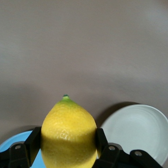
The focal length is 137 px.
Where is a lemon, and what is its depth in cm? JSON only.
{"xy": [68, 135], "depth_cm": 13.4}
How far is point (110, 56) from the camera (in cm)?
30.9
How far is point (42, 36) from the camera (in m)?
0.282
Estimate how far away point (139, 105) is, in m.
0.310
